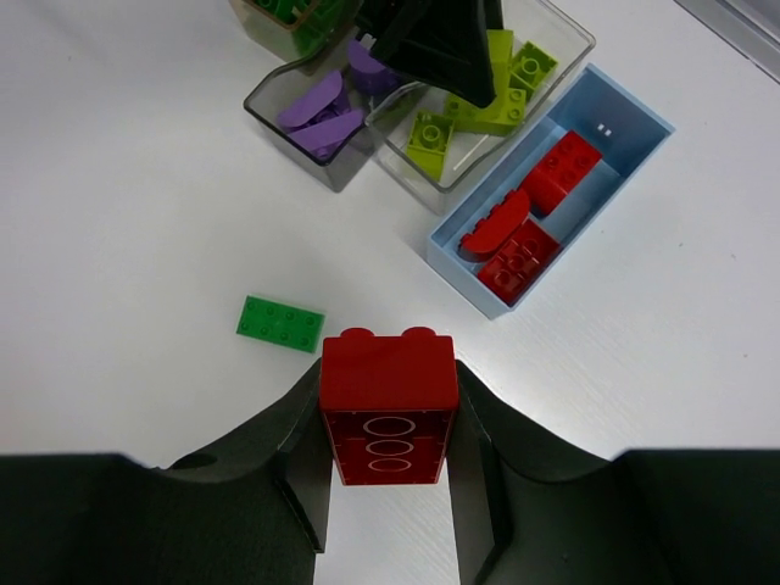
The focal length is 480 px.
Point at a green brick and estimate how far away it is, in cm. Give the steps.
Pixel: (277, 323)
Edge pixels: (242, 314), (320, 334)
Apparent size = sqrt((320 - 242)^2 + (334 - 314)^2) = 81 px
Real size ≈ 6.4 cm
Depth = focal length * real size / apparent size = 480 * 6.4 / 81 = 37.9 cm
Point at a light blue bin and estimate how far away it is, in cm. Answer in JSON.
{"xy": [594, 109], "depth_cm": 34.9}
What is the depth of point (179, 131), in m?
0.41
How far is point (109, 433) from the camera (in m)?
0.37
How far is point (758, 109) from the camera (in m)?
0.39
